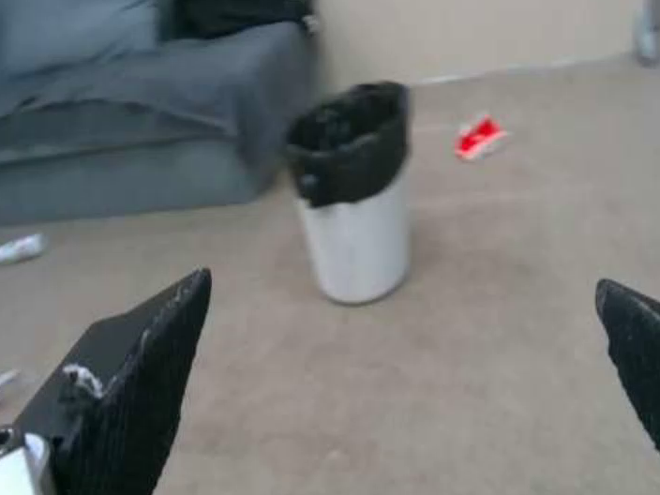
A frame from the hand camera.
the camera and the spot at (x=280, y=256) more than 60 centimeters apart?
Yes

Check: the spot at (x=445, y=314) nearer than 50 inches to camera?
Yes

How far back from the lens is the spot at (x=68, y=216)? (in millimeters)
About 1583 millimeters

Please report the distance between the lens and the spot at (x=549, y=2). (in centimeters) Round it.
About 164 centimeters

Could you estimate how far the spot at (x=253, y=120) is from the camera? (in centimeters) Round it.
About 127 centimeters

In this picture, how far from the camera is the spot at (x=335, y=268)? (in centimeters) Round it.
About 88 centimeters

